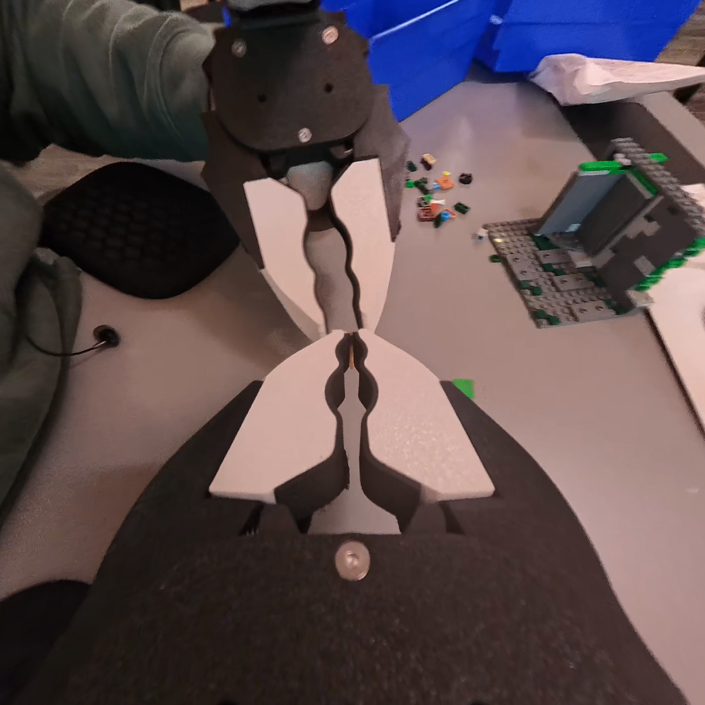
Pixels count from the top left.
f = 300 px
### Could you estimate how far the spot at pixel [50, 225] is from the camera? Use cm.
26.3 centimetres, roughly.

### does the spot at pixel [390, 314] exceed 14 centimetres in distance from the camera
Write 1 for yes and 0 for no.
1

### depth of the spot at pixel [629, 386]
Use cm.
Estimated at 23.0 centimetres.

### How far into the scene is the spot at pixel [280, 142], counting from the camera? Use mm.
137 millimetres from the camera.

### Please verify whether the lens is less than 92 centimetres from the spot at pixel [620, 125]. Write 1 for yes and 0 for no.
1

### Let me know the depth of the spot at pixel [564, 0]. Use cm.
Looks like 38.0 centimetres.

